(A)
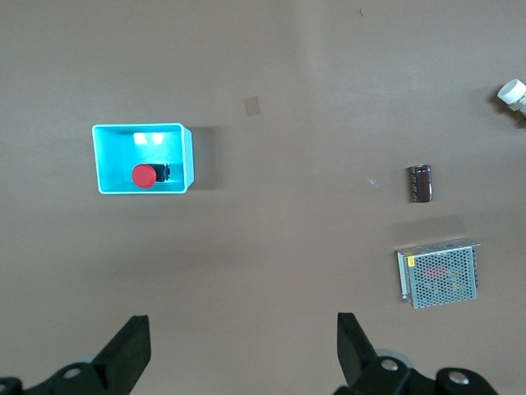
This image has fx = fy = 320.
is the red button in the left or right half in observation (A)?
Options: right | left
left
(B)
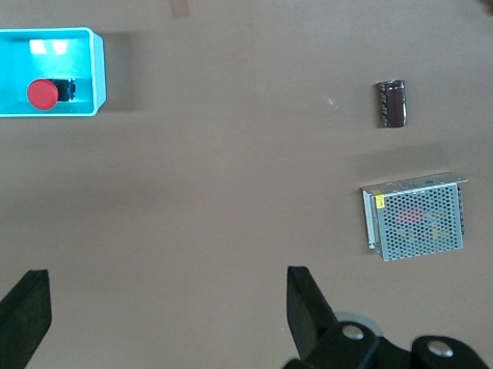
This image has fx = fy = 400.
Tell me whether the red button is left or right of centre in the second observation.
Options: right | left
left
